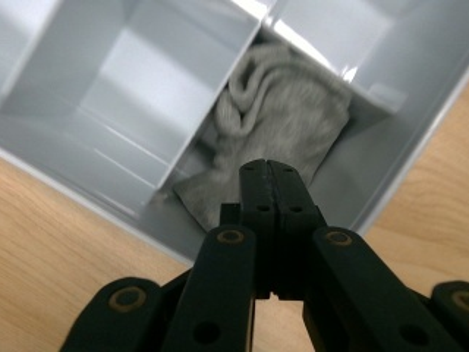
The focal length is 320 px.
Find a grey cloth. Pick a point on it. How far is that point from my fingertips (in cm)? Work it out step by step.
Where the fingertips would meet: pixel (263, 194), depth ≈ 11.2 cm
Grey cloth: pixel (280, 115), depth ≈ 13.3 cm
Forward = object depth − fingertip depth = 13.3 − 11.2 = 2.1 cm
Right of the fingertips ≈ 0.9 cm
Down from the fingertips ≈ -3.2 cm
Distance = √(forward² + right² + down²) = √(2.1² + 0.9² + (-3.2)²) = 3.9 cm
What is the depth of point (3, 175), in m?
0.17
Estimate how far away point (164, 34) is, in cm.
16.2
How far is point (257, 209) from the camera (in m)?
0.08
